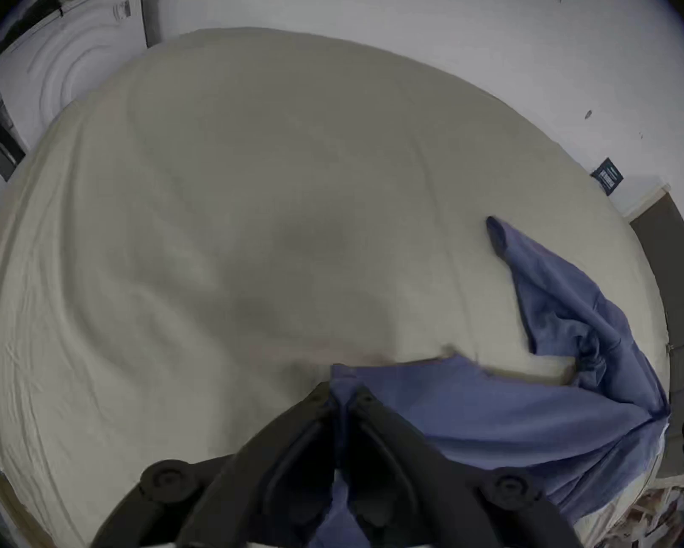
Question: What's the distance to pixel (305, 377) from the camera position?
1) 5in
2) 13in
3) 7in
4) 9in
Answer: 1

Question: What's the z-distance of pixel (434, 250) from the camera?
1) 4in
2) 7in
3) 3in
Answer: 2

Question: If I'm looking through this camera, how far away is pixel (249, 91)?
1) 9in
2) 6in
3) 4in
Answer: 1

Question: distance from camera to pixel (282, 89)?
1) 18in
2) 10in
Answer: 2

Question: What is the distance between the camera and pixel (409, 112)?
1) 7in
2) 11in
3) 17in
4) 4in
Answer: 2

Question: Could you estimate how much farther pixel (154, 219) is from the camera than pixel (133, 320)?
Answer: 1in

